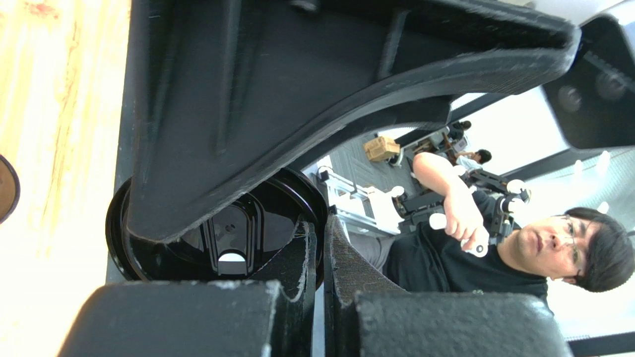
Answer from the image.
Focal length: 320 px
Depth of point (56, 293) from the viewer? Report lengths in m. Answer in a sentence. -> I'd say 0.336 m.
What's the distance to point (527, 49) from the camera position? Report lengths in m. Tell me briefly. -> Approximately 0.072 m.
how about point (498, 234), is it farther than 0.6 m from the camera -> yes
In this picture, how far from the camera is point (60, 322)? Report lengths in m. Tell me briefly. -> 0.330 m from the camera.
Next: point (374, 163) or point (275, 36), which is closer to the camera? Answer in a sentence. -> Pretty sure it's point (275, 36).
What's the z-distance of point (310, 260) from the camera? Report lengths in m. Tell me briefly. -> 0.092 m or so.
distance point (56, 293) and point (527, 49)
Report lengths in m. Tell me briefly. -> About 0.445 m.
Roughly how far is point (374, 163) from point (310, 260) in the actual scene? Report lengths in m. Answer in a sentence. -> That's roughly 4.088 m.
